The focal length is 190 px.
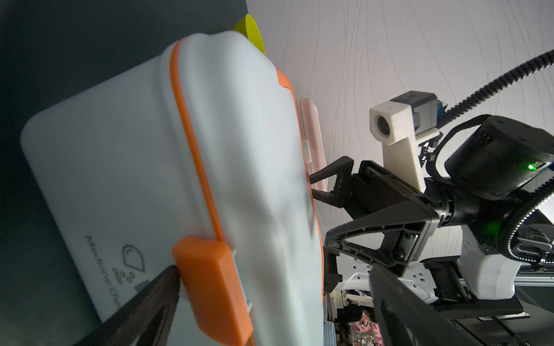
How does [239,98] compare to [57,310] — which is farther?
[57,310]

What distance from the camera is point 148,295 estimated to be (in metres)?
0.073

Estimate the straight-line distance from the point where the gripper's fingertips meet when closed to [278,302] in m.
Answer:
0.023

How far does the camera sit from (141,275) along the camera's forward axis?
4.57 inches

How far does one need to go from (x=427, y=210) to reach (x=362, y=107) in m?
0.514

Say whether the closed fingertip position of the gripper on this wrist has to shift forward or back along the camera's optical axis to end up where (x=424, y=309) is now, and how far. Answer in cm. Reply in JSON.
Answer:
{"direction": "back", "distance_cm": 2.9}

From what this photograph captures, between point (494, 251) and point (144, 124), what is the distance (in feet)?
1.092

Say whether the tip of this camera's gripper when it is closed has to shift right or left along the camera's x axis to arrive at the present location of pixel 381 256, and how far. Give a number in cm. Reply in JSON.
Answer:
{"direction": "right", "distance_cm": 9.7}

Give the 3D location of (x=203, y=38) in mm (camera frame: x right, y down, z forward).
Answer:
(-30, -52, 83)

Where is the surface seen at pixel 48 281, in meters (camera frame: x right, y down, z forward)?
(-0.143, 0.068, 0.123)

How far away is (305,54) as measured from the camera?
2.003 feet

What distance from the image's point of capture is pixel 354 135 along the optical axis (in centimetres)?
62.5

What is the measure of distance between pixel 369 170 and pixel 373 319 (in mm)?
1291

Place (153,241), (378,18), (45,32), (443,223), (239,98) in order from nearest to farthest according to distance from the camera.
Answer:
(239,98)
(153,241)
(45,32)
(443,223)
(378,18)

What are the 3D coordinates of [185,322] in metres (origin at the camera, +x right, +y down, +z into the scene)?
(-0.051, 0.083, 0.111)

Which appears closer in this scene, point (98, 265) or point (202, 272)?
point (202, 272)

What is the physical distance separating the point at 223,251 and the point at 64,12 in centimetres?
21.3

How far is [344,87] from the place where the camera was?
603 mm

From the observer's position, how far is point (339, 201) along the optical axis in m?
0.244

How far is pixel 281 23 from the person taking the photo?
606mm

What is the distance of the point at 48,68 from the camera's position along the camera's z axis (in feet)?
0.448

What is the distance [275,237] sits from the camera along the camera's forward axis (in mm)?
100

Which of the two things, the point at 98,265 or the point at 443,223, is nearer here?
the point at 98,265

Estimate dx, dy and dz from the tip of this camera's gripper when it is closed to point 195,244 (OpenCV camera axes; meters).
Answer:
(-0.039, -0.015, 0.001)

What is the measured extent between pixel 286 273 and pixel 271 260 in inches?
0.46

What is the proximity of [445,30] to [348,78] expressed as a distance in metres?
0.254

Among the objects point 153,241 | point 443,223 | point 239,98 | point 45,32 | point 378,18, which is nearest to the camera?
point 239,98
